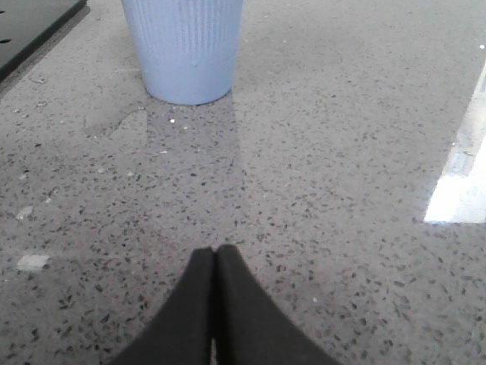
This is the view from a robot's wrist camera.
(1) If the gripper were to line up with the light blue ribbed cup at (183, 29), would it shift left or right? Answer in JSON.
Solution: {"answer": "left"}
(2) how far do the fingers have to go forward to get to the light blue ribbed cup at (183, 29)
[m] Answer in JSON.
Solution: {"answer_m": 0.132}
